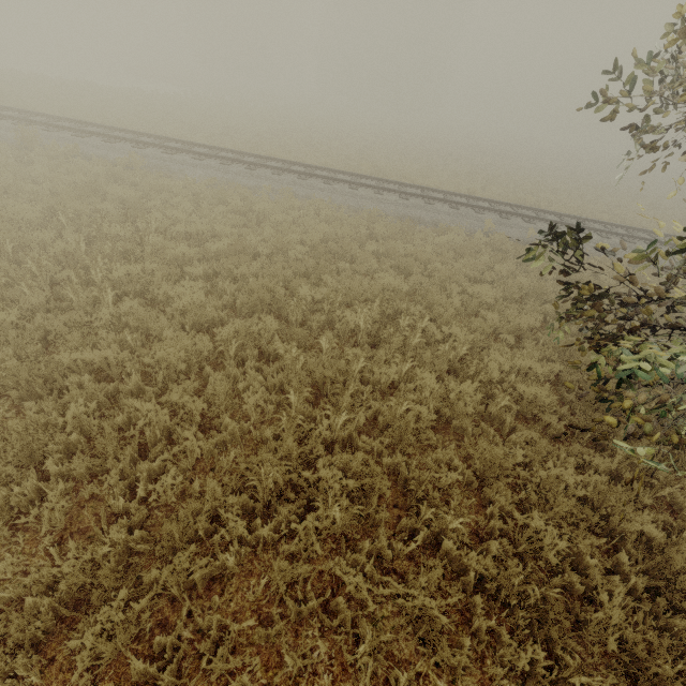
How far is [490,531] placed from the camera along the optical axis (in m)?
4.51

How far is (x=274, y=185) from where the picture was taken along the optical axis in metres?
13.5

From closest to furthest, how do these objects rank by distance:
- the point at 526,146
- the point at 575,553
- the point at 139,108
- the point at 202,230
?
the point at 575,553, the point at 202,230, the point at 139,108, the point at 526,146

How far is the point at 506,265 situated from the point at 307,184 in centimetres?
833

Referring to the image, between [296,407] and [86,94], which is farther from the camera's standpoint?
[86,94]

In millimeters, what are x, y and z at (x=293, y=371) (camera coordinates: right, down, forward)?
(-840, 479, 5781)

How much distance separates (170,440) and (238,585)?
216cm

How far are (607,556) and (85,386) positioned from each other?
7.57 m

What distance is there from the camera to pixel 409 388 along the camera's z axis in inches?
236

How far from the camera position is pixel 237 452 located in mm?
4754

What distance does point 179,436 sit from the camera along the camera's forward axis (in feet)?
14.9

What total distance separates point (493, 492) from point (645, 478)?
2.70 metres

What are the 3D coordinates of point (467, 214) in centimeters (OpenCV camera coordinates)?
(512, -525, 1407)

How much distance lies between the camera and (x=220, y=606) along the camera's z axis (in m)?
3.46

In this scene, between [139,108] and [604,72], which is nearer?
[604,72]

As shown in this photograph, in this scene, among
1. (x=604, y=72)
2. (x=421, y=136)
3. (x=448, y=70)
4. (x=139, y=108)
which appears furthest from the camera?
(x=448, y=70)

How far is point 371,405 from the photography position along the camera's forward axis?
570 centimetres

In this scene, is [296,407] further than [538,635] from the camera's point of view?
Yes

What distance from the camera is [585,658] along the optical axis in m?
3.62

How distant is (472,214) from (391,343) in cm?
1010

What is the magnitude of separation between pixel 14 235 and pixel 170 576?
8.62 metres
